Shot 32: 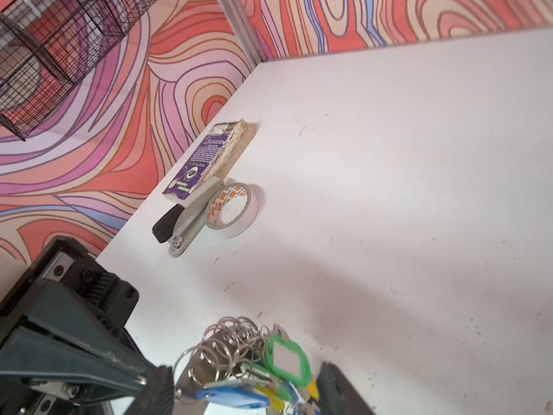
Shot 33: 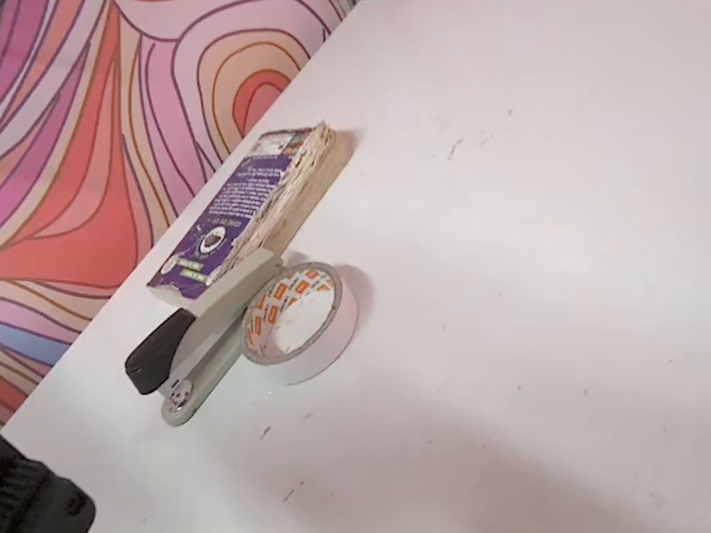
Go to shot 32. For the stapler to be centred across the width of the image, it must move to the right.
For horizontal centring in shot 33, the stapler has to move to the right.
